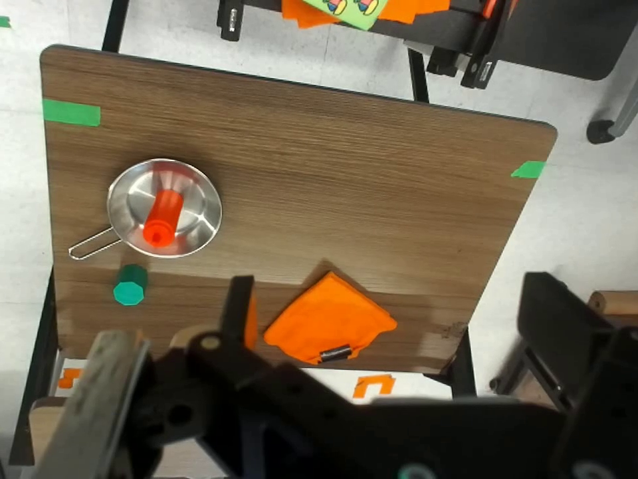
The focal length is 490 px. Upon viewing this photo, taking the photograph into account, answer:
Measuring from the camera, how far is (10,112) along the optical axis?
1153mm

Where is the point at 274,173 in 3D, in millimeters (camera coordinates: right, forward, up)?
(-57, 618, 83)

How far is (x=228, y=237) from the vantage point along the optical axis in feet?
2.151

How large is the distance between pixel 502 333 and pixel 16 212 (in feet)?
5.561

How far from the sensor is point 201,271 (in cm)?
67.8

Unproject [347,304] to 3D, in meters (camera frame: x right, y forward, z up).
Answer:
(0.043, 0.731, -0.097)

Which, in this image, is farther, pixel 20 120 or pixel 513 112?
pixel 513 112

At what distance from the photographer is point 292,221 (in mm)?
658

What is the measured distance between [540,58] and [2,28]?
1.098 m

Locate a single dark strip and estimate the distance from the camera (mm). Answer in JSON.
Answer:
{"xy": [336, 354], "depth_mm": 791}

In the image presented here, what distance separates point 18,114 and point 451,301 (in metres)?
1.086

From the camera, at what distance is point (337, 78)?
1254 mm

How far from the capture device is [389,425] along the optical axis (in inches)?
3.38

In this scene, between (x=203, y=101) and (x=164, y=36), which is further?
(x=164, y=36)

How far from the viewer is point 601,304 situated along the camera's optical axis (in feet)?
6.159

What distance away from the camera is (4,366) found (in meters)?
1.597

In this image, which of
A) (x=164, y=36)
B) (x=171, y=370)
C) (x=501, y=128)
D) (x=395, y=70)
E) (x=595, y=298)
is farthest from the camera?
(x=595, y=298)

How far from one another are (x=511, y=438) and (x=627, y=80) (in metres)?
1.641
